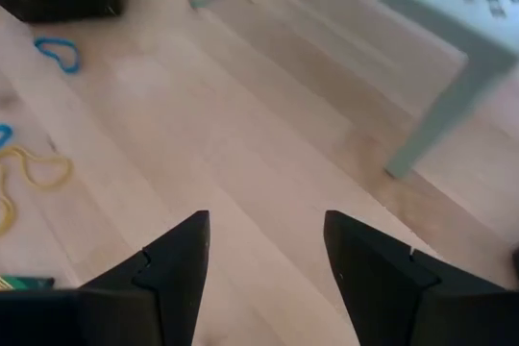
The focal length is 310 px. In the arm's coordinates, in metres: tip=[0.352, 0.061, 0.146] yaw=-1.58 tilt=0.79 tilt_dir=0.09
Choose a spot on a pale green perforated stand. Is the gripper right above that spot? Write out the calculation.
Pale green perforated stand: at (436, 106)
Going straight down, the gripper lands at: (273, 275)
Offset right in the image: about 0.107 m
Offset up in the image: about 0.091 m
Image right, in the arm's axes = (cos(yaw), sin(yaw)) = (cos(-1.58), sin(-1.58)) = (-0.009, -1.000)
Image up, in the arm's axes = (-sin(yaw), cos(yaw)) = (1.000, -0.009)
Move = offset right * image right + offset up * image up = 0.107 * (-0.009, -1.000) + 0.091 * (1.000, -0.009) = (0.090, -0.108) m
Target = tip + move = (0.352, 0.061) + (0.090, -0.108) = (0.442, -0.047) m
Length of the move = sqrt(0.090^2 + (-0.108)^2) = 0.141 m
Lined up (within 0.02 m)? 0.141 >= 0.02, so no
